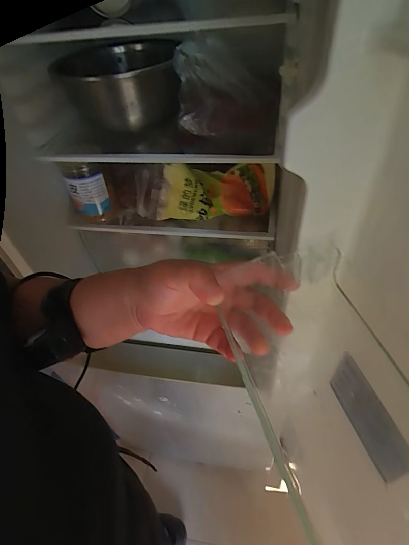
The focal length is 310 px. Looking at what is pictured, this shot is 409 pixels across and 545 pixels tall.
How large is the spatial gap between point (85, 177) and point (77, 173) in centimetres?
1.7

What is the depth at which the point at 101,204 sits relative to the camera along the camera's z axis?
0.594m

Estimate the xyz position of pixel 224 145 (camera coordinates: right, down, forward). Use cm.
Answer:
(3.3, -21.6, 52.9)

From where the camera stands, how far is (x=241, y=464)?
1.018 metres

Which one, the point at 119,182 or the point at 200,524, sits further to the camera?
the point at 200,524

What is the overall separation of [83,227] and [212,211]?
0.255 meters

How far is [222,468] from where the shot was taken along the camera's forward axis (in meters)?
1.124

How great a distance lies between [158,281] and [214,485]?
1.132 meters

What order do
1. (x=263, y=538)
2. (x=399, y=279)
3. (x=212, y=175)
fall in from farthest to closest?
(x=263, y=538), (x=212, y=175), (x=399, y=279)

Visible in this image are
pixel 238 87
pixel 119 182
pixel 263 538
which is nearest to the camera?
pixel 238 87

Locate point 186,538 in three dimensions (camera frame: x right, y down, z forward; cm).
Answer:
(-5.9, 86.6, 101.7)

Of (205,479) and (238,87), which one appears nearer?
(238,87)

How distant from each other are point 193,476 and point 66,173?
3.535ft

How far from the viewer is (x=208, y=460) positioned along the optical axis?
1.060 meters

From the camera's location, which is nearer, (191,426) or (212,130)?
(212,130)

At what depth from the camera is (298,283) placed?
26.1cm

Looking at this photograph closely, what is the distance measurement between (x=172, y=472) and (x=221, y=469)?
0.579 ft

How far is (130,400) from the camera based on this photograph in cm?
72.8

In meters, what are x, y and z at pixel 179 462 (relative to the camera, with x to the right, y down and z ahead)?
(-0.088, 0.678, 1.113)

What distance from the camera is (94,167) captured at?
60.0 centimetres

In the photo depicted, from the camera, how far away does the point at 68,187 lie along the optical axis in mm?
575

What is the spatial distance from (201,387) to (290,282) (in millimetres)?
405

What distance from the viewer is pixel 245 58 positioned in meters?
0.436
